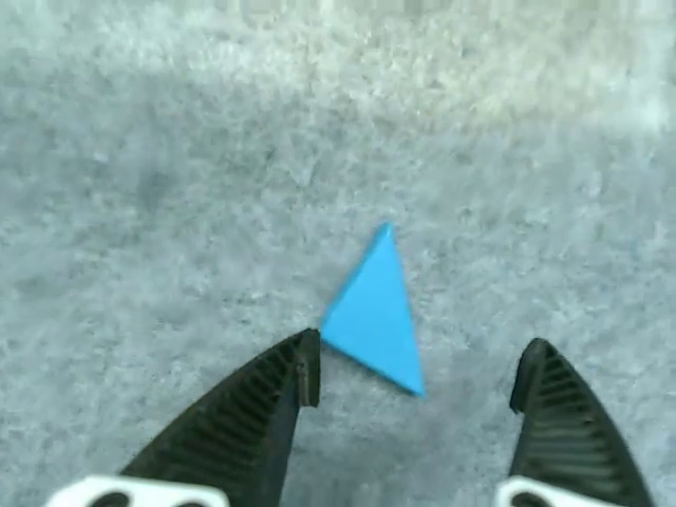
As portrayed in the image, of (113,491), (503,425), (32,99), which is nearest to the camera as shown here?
(113,491)

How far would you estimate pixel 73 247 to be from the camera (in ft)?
0.414

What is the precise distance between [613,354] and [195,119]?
0.447 feet

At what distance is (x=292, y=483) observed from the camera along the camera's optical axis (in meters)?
0.140

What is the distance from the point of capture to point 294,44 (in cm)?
12.6

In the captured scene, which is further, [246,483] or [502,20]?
[502,20]

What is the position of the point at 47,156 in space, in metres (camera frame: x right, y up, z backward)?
(-0.078, 0.025, -0.123)

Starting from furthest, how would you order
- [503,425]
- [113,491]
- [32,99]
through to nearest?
1. [503,425]
2. [32,99]
3. [113,491]

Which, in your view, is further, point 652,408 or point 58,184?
point 652,408

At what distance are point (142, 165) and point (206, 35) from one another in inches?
1.48

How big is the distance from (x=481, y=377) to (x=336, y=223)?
0.062 m

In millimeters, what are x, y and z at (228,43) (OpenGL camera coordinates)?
(-32, 55, -124)

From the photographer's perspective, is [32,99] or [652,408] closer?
[32,99]

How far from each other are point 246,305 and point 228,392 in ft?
0.126

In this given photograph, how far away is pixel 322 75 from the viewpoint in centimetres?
12.6

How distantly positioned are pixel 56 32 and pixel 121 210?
0.047m

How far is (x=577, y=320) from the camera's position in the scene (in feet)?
0.458

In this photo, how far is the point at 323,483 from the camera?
0.140 metres

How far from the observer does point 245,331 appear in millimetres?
132

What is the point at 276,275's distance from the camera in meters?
0.131

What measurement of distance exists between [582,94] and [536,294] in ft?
0.193

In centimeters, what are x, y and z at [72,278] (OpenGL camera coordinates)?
(-7.4, -0.6, -12.7)

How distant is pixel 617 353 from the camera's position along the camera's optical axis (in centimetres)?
14.6
